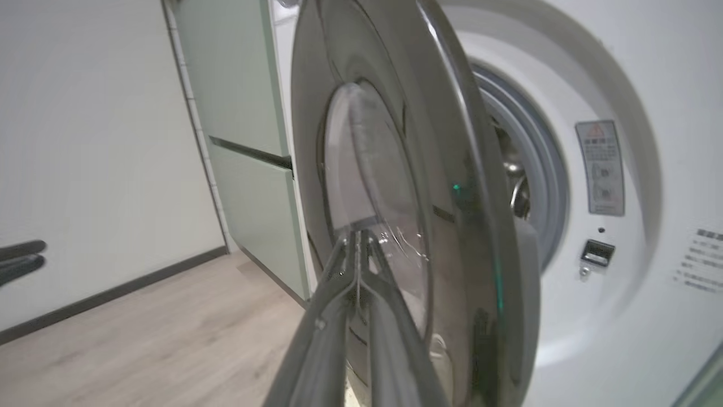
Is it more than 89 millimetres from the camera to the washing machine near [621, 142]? Yes
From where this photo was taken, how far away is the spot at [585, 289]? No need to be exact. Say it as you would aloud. Two hundred fifty-one millimetres
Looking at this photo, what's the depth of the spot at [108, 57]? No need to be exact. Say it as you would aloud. Nine hundred sixty-nine millimetres
